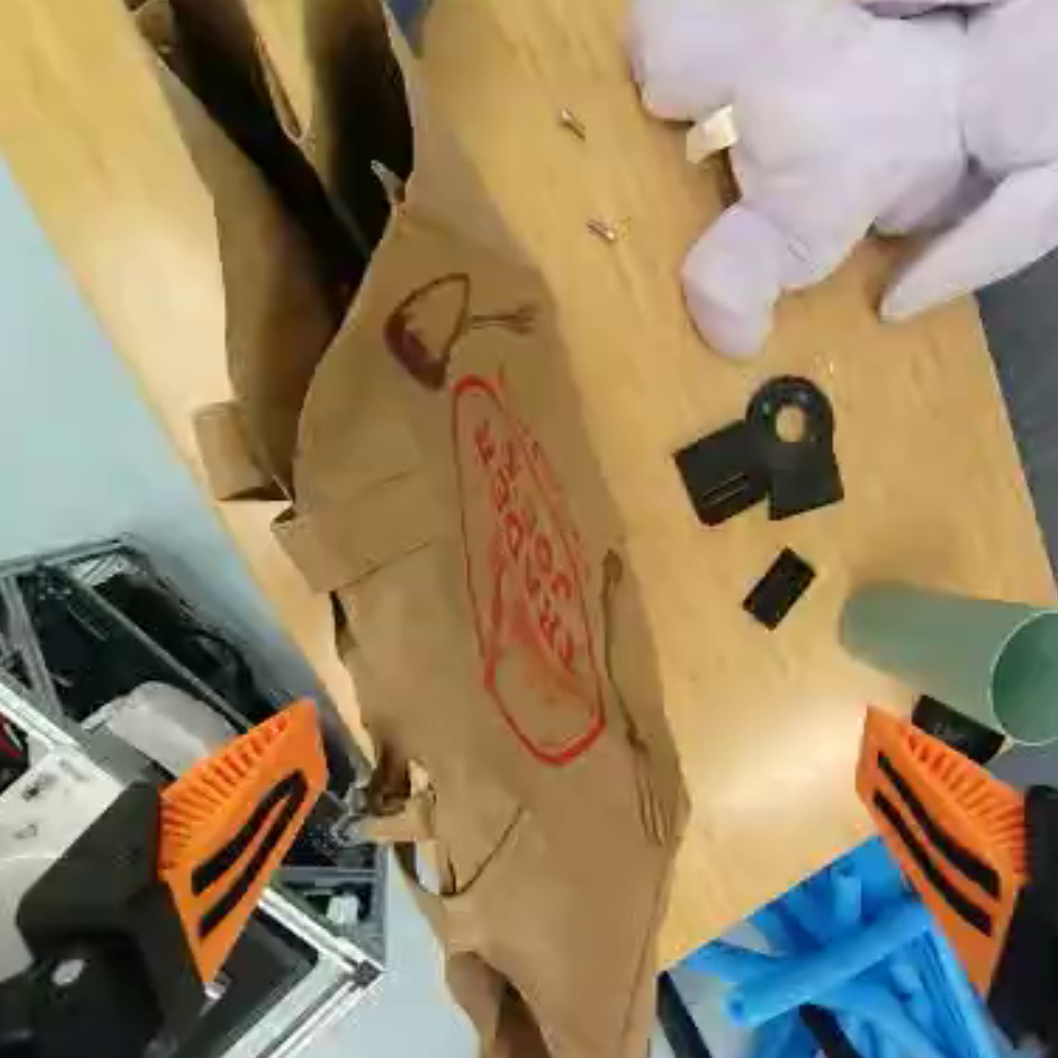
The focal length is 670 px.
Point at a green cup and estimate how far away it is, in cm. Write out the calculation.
Location: (980, 662)
Edge pixels: (943, 702), (995, 599)
Size in the image = √((995 - 943)² + (702 - 599)²) = 115 px
Actual size ≈ 7.6 cm
Distance from the camera = focal length × actual size / size in the image = 670 × 7.6 / 115 = 44.3 cm
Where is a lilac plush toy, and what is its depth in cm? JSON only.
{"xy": [913, 91], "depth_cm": 38.0}
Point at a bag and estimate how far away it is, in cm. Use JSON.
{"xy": [482, 499], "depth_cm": 29.1}
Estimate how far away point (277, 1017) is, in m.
0.446
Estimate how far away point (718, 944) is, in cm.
126.3
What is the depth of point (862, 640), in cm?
54.5
